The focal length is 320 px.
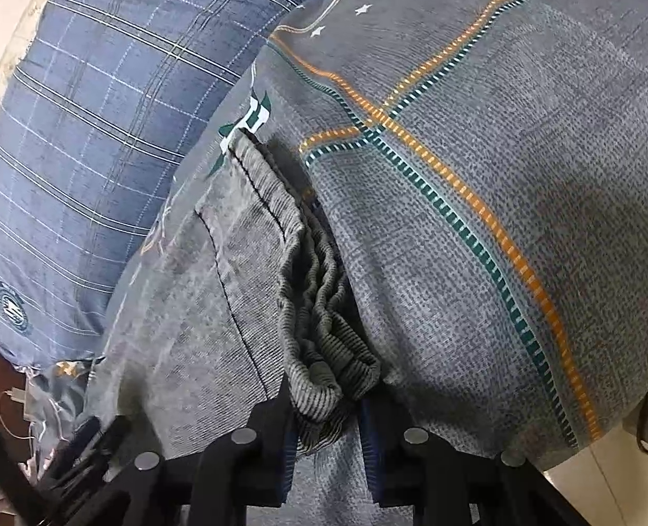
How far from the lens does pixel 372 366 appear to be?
11.6 cm

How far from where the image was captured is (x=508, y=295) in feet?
0.301

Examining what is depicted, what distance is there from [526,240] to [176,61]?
0.490m

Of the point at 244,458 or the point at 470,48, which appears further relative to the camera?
the point at 470,48

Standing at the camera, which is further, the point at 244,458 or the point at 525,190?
the point at 525,190

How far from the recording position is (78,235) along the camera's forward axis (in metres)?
0.473

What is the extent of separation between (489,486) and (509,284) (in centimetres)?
6.3

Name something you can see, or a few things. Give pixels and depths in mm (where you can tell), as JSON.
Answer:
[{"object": "pants", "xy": [236, 288]}, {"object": "bed", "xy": [503, 174], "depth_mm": 99}]

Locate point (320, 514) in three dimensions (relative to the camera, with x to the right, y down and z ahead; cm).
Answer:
(-0.2, 12.7, 12.6)

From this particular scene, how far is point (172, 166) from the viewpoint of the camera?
46.4 centimetres

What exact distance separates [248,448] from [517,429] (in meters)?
0.088

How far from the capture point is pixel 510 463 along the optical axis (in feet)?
0.205

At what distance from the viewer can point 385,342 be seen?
122 millimetres

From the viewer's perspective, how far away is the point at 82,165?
1.355 ft

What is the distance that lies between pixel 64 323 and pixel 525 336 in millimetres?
832

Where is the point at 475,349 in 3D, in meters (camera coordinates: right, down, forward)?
(0.052, 0.029, 0.098)

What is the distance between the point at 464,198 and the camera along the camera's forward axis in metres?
0.111

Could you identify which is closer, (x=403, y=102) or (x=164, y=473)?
(x=164, y=473)
